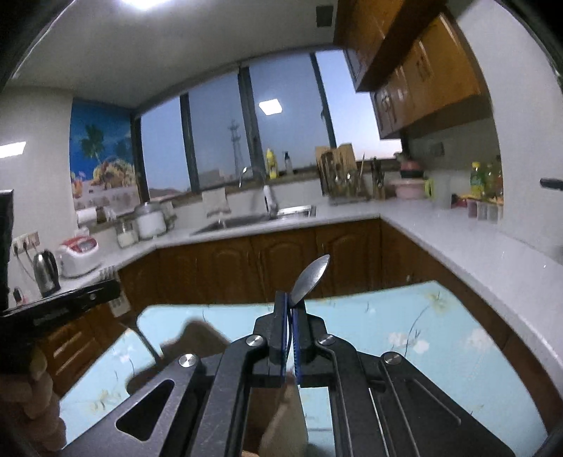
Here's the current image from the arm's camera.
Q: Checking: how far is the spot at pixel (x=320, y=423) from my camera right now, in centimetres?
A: 19.3 centimetres
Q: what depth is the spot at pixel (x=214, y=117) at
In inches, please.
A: 68.2 inches
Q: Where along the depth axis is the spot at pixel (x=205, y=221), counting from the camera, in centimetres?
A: 180.4 centimetres
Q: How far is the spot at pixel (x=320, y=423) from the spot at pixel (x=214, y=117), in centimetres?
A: 220.2 centimetres
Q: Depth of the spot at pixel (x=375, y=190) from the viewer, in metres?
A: 1.397 metres
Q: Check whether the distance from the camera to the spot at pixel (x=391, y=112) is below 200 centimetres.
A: yes
